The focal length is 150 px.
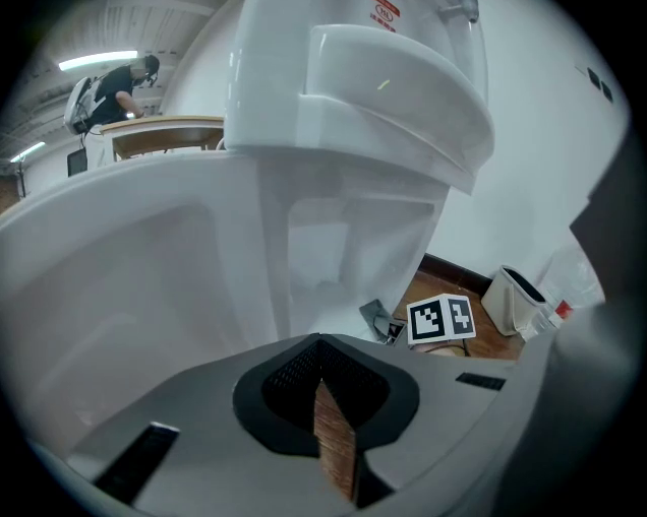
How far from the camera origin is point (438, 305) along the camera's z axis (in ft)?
0.60

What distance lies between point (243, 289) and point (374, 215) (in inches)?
11.56

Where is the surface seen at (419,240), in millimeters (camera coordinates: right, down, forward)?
(164, -31, 237)

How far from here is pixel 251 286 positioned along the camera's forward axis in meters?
0.10

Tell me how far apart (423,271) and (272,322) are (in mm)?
753

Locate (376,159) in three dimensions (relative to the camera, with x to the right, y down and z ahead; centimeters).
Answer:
(2.8, -5.1, 6.8)

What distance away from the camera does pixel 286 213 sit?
0.10 metres

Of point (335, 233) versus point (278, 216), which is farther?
point (335, 233)

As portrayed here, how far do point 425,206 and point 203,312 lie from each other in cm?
28.8

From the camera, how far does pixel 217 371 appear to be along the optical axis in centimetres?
5.7

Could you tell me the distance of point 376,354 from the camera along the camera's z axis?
0.245 ft

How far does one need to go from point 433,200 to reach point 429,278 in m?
0.59

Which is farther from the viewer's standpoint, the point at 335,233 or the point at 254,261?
the point at 335,233

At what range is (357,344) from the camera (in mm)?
89

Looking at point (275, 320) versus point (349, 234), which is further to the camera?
point (349, 234)

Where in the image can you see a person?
(117, 85)

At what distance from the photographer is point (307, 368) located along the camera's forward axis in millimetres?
86

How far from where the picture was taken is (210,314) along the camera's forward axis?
7.5 cm
